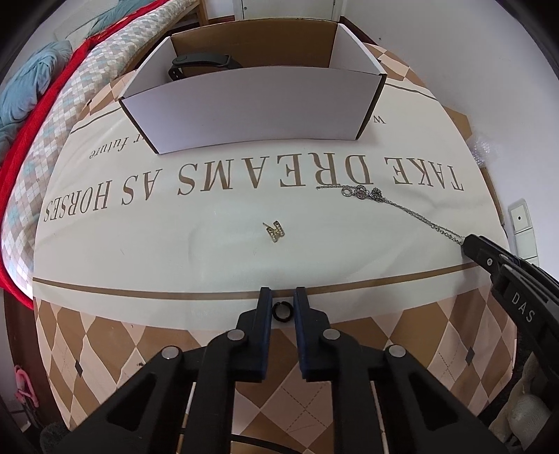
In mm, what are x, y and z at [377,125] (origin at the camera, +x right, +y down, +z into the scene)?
(93, -107, 171)

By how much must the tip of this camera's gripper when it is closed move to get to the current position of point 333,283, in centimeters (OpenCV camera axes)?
(3.4, -0.5, 0.2)

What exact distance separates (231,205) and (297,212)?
0.046 meters

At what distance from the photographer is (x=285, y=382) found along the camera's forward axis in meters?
0.114

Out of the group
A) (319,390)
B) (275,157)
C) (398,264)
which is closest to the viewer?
(319,390)

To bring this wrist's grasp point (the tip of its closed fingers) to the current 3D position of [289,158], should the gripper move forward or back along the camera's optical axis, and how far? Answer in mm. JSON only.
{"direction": "forward", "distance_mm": 27}

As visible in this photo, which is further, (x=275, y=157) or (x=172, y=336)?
(x=275, y=157)

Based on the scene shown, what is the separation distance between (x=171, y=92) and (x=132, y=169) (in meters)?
0.094

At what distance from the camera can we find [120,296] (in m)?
0.126

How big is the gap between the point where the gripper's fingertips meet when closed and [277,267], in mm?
16

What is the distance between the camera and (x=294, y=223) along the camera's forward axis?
0.469ft

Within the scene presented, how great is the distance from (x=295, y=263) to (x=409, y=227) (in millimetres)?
93

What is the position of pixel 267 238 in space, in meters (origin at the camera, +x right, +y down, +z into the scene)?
(-0.009, 0.001, 0.140)

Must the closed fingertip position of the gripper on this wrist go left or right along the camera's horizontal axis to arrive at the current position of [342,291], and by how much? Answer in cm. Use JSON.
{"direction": "right", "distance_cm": 3.9}

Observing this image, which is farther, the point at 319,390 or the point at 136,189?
the point at 136,189

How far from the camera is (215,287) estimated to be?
0.131 meters

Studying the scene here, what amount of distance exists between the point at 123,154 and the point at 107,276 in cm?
12.0

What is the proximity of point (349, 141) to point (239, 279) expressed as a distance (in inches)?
5.53

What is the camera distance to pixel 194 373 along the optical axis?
63 mm

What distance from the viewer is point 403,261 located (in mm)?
136

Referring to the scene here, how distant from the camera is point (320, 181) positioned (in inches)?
5.98

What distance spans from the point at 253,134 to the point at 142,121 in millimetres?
88

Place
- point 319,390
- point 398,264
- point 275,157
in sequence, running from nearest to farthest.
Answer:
point 319,390
point 398,264
point 275,157

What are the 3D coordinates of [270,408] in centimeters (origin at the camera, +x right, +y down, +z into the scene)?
(-0.7, 11.3, 10.9)

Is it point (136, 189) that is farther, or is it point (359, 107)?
point (136, 189)

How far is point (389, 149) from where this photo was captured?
163mm

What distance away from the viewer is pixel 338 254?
5.42 inches
